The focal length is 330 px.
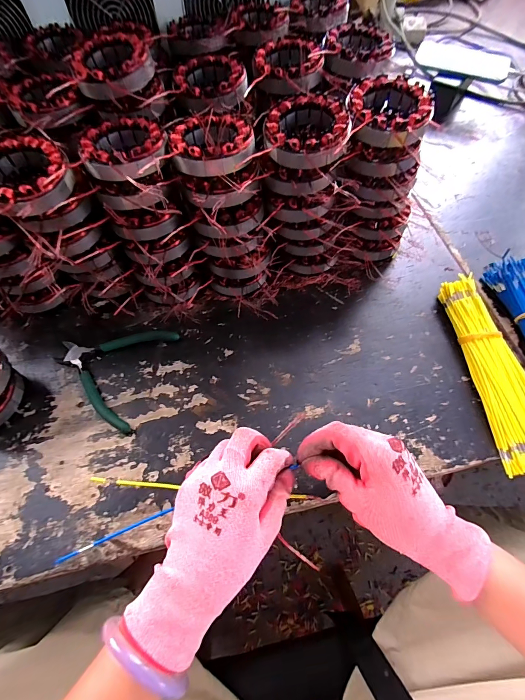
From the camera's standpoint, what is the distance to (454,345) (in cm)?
42.1

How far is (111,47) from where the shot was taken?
0.38 metres

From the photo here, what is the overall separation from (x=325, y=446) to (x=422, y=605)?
0.898 feet

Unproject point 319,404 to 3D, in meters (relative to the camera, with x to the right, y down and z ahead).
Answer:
(0.066, 0.064, 0.387)

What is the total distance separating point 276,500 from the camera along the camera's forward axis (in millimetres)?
273

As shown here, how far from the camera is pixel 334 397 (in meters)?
0.39

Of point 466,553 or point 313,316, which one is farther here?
point 313,316

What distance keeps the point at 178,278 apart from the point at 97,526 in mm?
282

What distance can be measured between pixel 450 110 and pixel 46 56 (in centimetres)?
71.3

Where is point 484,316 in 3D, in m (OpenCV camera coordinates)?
(0.274, -0.041, 0.410)

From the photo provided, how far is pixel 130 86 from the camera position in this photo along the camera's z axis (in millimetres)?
360

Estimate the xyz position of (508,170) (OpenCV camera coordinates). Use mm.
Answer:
(434, -315, 585)

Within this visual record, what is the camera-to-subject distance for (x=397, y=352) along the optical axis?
16.49 inches

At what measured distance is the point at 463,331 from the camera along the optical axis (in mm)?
409

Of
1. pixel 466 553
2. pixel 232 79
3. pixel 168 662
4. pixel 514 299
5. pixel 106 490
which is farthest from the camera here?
pixel 514 299

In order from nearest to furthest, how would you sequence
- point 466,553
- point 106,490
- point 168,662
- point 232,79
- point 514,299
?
point 168,662 → point 466,553 → point 106,490 → point 232,79 → point 514,299

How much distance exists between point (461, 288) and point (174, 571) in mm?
440

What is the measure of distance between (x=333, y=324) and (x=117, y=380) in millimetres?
285

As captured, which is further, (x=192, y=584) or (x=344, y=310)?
(x=344, y=310)

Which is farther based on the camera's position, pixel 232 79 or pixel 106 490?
pixel 232 79

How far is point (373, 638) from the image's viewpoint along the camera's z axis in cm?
39.9

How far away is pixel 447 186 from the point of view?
22.01 inches

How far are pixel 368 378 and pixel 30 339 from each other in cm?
43.9
